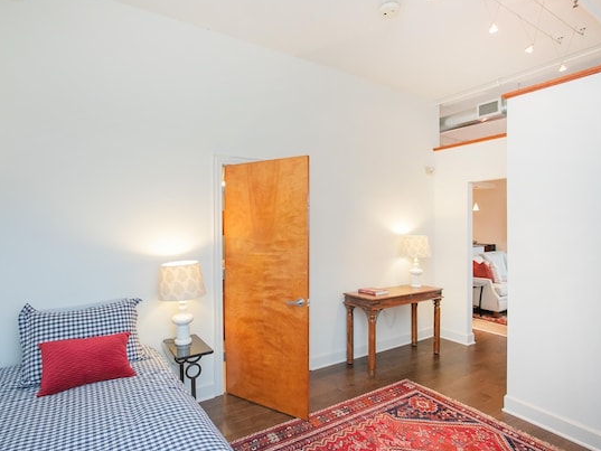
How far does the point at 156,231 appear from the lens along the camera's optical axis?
116 inches

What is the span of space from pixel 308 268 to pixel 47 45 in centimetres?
239

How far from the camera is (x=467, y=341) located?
4615mm

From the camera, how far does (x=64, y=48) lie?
259 cm

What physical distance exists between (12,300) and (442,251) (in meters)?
4.57

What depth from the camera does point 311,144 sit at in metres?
3.87

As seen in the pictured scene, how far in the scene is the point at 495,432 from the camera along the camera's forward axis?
261 cm

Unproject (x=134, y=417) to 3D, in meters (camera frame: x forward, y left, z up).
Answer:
(1.69, 0.76, -0.88)

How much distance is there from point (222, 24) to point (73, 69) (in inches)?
48.4

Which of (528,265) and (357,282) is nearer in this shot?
(528,265)

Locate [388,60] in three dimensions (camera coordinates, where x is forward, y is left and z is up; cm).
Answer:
(386, -93, 173)

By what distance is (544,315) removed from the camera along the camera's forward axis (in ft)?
8.91

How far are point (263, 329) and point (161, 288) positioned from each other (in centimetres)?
89

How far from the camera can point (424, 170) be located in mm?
4948

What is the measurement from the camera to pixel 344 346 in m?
4.08

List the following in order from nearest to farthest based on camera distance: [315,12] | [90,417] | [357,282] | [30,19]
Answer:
[90,417], [30,19], [315,12], [357,282]

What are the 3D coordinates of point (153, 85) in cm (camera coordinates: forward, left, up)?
(293, 117, 112)

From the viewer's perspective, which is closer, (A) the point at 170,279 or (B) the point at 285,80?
(A) the point at 170,279

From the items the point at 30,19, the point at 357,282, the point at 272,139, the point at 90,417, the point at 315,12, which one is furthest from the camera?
the point at 357,282

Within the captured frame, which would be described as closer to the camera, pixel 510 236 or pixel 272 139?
pixel 510 236

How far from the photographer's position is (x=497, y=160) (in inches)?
171

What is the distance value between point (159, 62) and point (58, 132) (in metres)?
0.95

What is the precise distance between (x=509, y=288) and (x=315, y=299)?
1810 mm
